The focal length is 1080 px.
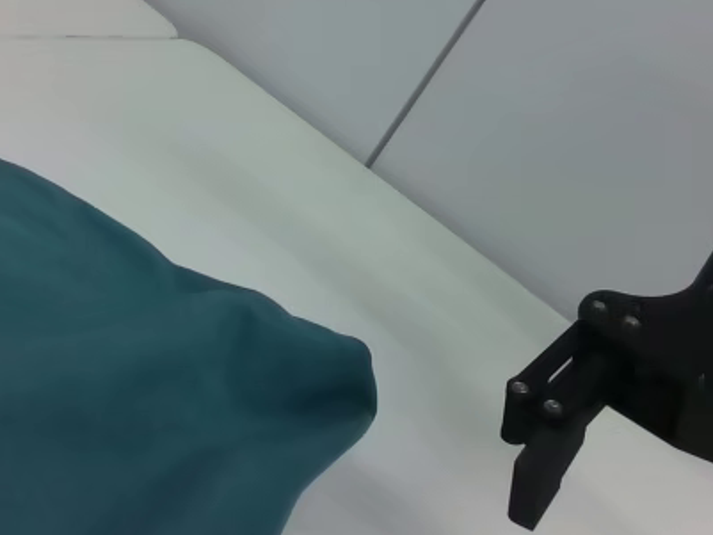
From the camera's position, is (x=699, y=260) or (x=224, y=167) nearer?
(x=224, y=167)

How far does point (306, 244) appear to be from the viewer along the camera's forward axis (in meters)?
0.645

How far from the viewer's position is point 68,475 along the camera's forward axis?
0.914ft

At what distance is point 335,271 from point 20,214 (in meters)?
0.280

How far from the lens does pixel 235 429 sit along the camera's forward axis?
0.357 meters

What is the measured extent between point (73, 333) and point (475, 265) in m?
0.503

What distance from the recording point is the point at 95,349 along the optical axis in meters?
0.319

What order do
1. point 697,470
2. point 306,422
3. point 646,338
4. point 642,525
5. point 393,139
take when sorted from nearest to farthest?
1. point 646,338
2. point 306,422
3. point 642,525
4. point 697,470
5. point 393,139

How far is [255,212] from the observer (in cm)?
63.9

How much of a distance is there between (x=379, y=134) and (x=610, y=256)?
0.197 metres

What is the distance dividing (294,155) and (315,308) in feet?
0.722

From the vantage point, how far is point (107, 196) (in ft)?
1.780

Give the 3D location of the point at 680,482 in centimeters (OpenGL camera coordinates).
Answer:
(19.3, -12.8, -67.7)

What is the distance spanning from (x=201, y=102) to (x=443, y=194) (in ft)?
0.686

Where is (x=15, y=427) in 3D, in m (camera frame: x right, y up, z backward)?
(-0.087, -0.041, -0.274)

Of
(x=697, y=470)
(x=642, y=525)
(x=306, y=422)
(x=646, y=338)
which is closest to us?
(x=646, y=338)

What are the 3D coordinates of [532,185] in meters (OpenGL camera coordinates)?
(0.131, 0.062, -0.822)

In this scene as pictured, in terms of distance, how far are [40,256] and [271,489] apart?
0.112 metres

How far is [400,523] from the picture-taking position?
45.5 cm

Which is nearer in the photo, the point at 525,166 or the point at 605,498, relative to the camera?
the point at 605,498

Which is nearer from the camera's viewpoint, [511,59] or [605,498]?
[605,498]

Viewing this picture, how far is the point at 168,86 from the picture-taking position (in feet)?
2.415

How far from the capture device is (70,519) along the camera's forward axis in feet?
0.880
